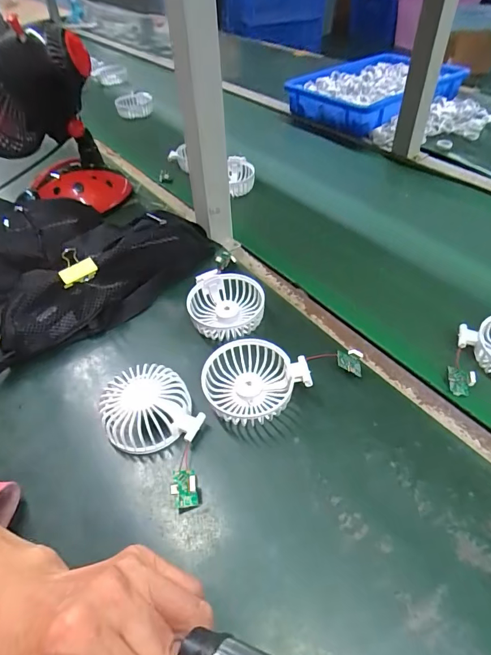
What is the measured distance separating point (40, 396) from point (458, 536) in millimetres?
415

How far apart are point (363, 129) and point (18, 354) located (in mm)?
754

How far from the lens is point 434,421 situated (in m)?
0.387

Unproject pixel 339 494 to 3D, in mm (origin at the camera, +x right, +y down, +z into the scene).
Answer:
(80, 143, 346)

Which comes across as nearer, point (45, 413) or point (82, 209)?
point (45, 413)

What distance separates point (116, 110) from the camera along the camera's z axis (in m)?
0.988

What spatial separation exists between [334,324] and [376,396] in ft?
0.351

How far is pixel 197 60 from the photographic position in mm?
411

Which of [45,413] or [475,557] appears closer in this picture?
[475,557]

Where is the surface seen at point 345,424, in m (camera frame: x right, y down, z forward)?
(0.095, 0.092, 0.386)

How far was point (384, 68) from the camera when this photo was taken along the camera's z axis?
3.169ft

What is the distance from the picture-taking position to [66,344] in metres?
0.477

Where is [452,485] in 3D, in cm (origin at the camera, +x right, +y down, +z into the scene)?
(17.5, 13.3, 34.3)

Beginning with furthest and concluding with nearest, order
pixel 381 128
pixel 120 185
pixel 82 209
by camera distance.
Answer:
1. pixel 381 128
2. pixel 120 185
3. pixel 82 209

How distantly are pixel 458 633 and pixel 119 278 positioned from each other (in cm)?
47.2

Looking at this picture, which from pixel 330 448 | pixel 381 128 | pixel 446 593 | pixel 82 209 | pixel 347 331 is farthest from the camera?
pixel 381 128

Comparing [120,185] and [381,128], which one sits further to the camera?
[381,128]

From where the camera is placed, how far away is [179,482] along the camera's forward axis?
35.2cm

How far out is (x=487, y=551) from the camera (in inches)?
12.18

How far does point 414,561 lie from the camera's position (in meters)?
0.309

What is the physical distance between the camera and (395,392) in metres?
0.410

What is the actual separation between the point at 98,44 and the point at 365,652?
6.603 ft

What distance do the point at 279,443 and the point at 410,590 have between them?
149 mm
